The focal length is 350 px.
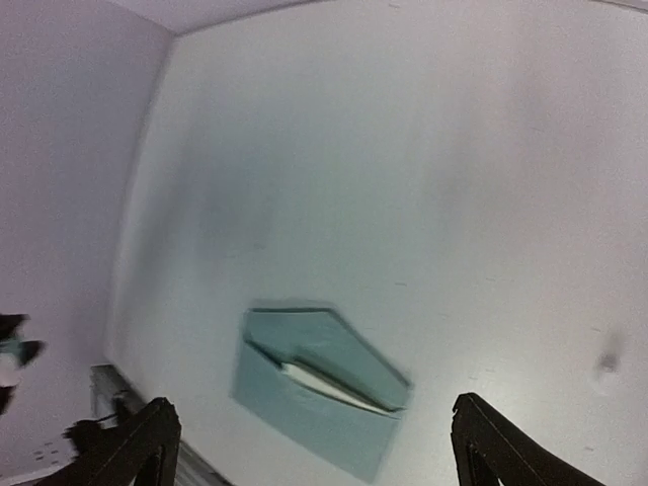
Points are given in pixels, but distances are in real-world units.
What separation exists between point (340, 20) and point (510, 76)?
210 millimetres

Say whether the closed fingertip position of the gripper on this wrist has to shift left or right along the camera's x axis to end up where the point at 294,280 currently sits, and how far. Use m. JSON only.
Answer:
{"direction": "left", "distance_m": 0.024}

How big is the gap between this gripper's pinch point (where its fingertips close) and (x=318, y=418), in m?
0.284

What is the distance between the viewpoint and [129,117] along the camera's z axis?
0.606 metres

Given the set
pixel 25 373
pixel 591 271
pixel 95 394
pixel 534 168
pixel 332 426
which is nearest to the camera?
pixel 591 271

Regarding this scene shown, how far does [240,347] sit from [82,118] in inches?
20.26

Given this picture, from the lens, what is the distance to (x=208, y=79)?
47.1 cm

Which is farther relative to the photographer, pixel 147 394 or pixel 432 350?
pixel 147 394

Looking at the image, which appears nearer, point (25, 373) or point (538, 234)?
point (538, 234)

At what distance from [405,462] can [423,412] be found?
0.198 feet

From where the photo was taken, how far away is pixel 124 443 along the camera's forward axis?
6.5cm

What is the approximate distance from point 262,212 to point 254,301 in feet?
0.338

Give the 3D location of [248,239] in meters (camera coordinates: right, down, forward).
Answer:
(-0.080, -0.005, 0.404)

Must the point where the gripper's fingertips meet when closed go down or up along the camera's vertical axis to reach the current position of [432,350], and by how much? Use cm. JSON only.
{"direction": "down", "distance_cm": 4.3}

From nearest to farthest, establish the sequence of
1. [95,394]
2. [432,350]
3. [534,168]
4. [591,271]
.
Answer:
[591,271] < [534,168] < [432,350] < [95,394]

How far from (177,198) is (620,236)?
532 mm

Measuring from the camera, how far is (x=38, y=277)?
514mm

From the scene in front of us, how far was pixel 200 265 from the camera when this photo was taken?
0.447 m

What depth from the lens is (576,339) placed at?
0.735ft

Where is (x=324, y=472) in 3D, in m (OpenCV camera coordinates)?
(0.008, 0.258, 0.335)

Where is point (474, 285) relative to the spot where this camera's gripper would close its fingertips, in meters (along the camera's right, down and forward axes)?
(0.134, -0.017, 0.181)

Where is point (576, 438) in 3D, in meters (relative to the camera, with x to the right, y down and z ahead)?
(0.225, 0.170, 0.211)

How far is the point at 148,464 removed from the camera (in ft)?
0.240

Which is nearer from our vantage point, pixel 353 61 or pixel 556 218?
pixel 556 218

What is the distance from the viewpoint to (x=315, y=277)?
355 mm

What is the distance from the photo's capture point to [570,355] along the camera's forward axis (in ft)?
0.739

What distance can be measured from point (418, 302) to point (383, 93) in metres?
0.207
